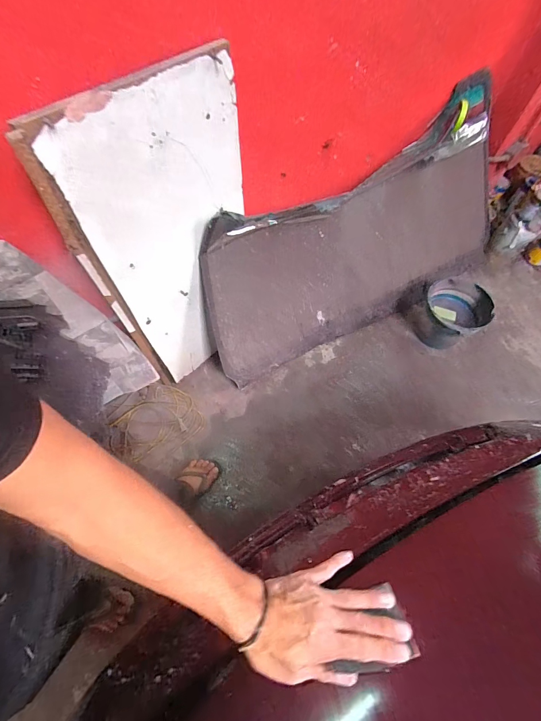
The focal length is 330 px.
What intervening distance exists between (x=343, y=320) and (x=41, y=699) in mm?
1636

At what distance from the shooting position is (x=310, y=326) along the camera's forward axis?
1.389m

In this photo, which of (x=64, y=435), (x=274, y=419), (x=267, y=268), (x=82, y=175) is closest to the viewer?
(x=64, y=435)

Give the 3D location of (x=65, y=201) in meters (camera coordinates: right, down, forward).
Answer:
(-0.385, -0.298, 0.620)

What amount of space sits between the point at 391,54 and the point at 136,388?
1.212m

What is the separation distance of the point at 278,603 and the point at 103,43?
1.111 meters

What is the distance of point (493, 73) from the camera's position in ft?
3.041

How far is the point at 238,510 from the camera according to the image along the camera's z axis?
1205mm

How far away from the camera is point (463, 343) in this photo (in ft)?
4.532

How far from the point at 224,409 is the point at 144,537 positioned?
107.0cm

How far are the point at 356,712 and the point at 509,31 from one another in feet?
5.256

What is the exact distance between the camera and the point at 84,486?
263 millimetres

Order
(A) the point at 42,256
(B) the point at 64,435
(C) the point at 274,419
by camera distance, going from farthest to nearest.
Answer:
1. (C) the point at 274,419
2. (A) the point at 42,256
3. (B) the point at 64,435

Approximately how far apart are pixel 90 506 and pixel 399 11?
109.1cm

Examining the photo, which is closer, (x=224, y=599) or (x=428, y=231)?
(x=224, y=599)

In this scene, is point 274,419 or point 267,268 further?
point 274,419

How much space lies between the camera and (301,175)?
101.7 cm

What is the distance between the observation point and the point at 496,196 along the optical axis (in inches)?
54.71

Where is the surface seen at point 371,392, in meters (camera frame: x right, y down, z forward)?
(0.417, 0.133, 1.358)

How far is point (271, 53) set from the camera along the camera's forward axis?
27.37 inches

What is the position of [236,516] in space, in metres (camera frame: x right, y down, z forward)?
(-0.124, 0.564, 1.194)

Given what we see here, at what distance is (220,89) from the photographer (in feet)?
2.186

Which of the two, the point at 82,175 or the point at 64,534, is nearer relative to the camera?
the point at 64,534
